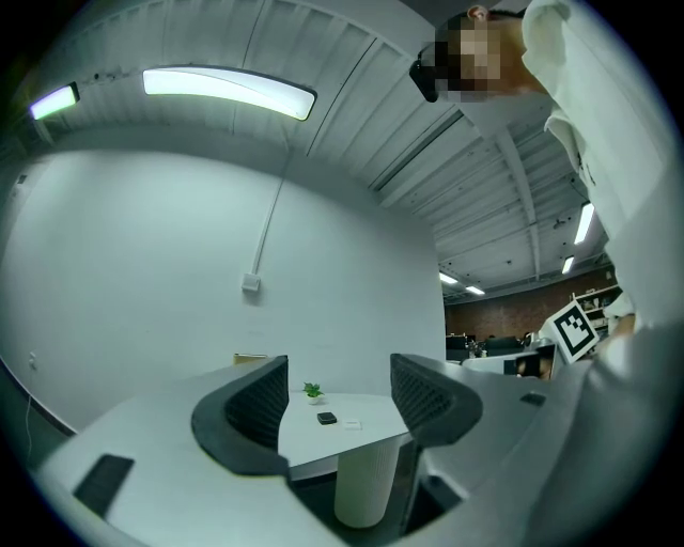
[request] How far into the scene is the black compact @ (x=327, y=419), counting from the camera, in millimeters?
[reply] 514
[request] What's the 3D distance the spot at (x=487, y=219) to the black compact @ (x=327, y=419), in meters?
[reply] 2.842
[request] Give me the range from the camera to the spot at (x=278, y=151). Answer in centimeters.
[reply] 118.0
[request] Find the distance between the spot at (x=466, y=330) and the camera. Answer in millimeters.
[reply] 4560
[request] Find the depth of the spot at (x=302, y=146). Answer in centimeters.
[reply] 122.9
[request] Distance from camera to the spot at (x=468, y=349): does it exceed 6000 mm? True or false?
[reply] False.
